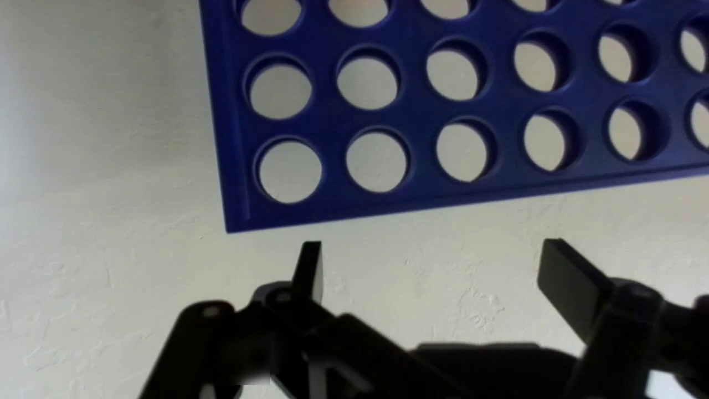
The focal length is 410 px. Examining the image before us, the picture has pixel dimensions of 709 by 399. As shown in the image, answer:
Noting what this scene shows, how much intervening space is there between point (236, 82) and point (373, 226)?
8.61 inches

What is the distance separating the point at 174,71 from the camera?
329 millimetres

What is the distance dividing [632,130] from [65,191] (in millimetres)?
504

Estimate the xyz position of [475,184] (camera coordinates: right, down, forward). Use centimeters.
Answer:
(4.8, -0.7, 16.3)

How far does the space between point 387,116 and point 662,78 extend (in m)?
0.119

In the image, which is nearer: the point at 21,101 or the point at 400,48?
the point at 400,48

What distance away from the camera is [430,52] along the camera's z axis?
0.163 metres

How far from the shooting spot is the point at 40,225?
0.311 meters

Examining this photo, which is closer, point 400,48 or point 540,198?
point 400,48

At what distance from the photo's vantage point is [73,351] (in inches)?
12.30

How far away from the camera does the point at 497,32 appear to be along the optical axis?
0.543 ft

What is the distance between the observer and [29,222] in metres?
0.310

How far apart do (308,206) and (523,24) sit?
115 mm

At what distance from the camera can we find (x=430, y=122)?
0.162 metres

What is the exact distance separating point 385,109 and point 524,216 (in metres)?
0.263

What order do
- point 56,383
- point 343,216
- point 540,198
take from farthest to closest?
1. point 540,198
2. point 56,383
3. point 343,216

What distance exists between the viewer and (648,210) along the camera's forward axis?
1.302ft

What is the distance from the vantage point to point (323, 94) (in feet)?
0.515

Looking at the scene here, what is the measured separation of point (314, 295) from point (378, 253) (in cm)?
22.3

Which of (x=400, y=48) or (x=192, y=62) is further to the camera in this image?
(x=192, y=62)

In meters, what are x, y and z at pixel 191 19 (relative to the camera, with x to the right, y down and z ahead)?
(-0.135, -0.149, 0.332)

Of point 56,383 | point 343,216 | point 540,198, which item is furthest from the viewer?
point 540,198

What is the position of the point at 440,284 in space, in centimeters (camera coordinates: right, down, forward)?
(7.4, 7.3, 35.9)
